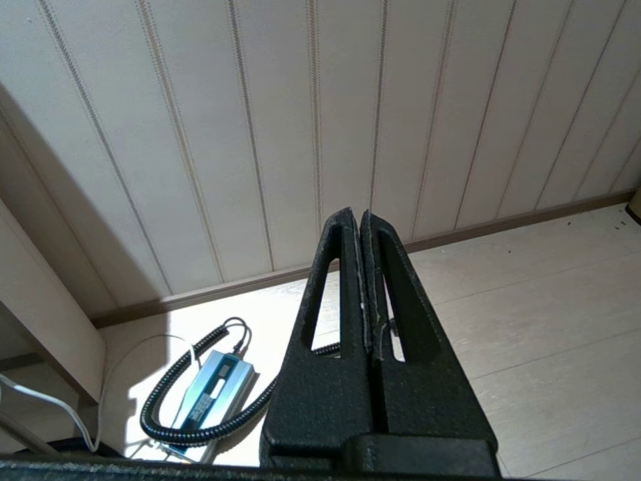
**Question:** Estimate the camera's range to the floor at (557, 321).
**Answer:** about 0.870 meters

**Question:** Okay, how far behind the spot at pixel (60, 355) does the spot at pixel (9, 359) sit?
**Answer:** about 0.139 meters

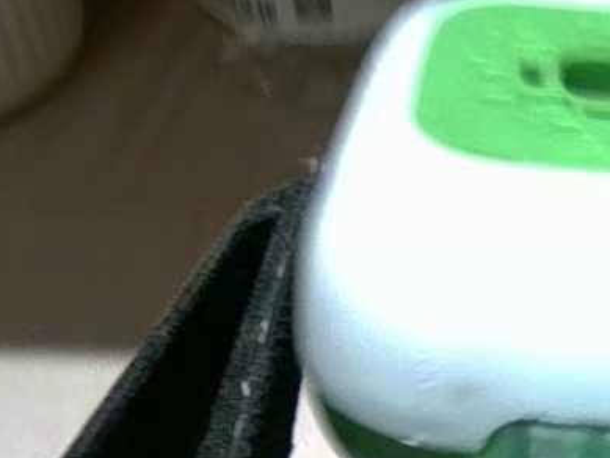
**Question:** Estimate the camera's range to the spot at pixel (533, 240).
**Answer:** about 0.075 meters

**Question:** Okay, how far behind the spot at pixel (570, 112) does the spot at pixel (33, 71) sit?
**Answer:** about 0.186 meters

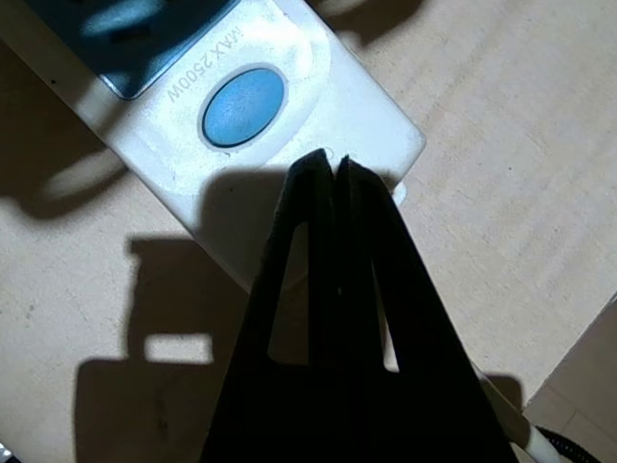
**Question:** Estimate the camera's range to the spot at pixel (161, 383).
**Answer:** about 0.172 meters

